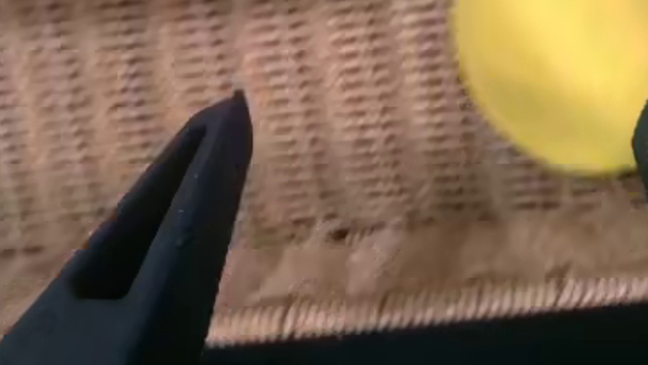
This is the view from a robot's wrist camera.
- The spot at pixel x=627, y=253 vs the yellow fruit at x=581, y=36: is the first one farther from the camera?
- Yes.
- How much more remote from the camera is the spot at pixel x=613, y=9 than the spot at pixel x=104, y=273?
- 0.042 metres.
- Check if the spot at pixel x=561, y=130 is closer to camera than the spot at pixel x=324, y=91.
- Yes.
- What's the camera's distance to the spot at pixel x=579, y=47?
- 0.136 metres.
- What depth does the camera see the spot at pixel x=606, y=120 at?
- 0.139 metres.
